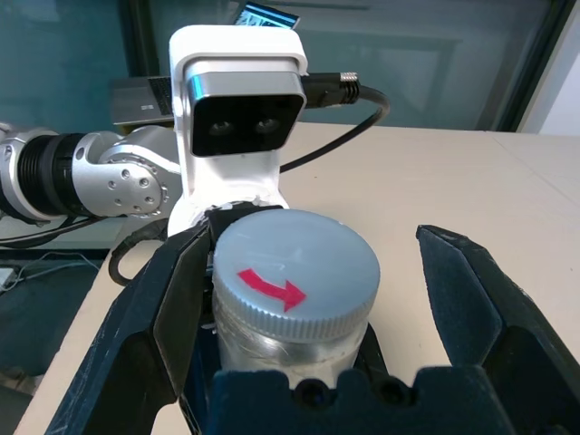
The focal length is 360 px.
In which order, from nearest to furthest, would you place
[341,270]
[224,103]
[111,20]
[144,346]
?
[144,346]
[341,270]
[224,103]
[111,20]

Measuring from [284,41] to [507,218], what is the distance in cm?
41.7

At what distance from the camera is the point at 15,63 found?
1172mm

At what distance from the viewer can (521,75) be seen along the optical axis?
126.5 centimetres

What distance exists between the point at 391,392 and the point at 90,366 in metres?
0.056

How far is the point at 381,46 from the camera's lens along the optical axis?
1.205 metres

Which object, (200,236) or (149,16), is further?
(149,16)

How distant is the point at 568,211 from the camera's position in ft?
1.549

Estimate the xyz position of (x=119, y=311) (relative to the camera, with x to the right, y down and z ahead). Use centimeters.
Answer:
(-3.6, 2.1, 7.9)

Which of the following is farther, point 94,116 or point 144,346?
point 94,116

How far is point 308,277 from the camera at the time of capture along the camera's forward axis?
0.098 metres

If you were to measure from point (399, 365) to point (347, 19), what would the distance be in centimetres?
117.2

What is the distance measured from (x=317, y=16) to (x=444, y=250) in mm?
1240

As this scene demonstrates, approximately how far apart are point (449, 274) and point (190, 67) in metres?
0.127

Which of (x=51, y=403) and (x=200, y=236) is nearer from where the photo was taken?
(x=200, y=236)

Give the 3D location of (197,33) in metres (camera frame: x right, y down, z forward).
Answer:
(-0.036, -0.076, 0.148)

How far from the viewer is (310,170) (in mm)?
536

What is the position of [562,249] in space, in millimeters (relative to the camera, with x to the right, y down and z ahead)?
(319, 38, 401)

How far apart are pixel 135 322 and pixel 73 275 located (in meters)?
1.553

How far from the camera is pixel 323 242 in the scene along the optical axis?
0.111m

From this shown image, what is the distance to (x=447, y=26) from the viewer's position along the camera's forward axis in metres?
1.169

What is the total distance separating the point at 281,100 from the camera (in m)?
0.155

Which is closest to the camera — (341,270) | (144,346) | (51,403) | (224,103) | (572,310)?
(144,346)
